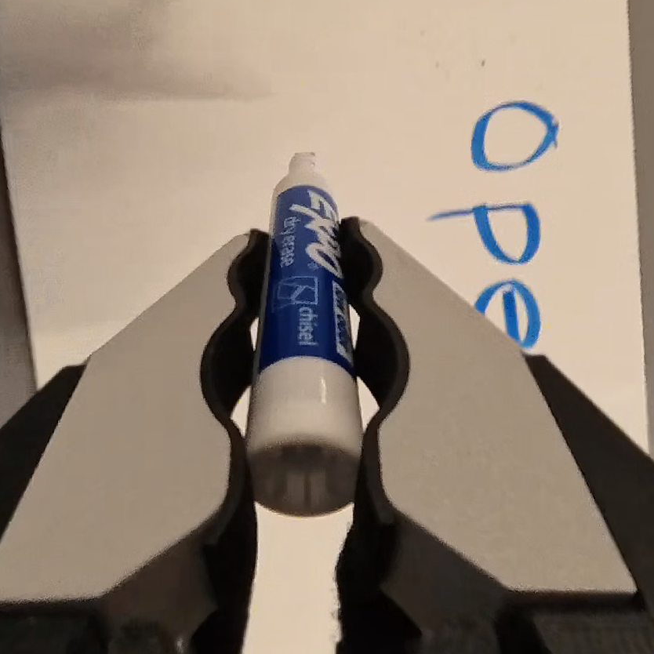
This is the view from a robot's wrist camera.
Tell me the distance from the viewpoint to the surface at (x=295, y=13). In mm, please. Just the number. 205
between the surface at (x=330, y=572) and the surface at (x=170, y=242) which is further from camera surface at (x=330, y=572)
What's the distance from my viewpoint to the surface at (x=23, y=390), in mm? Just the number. 197
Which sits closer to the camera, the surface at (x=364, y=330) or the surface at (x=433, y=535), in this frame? surface at (x=433, y=535)
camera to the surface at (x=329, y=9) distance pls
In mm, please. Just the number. 208
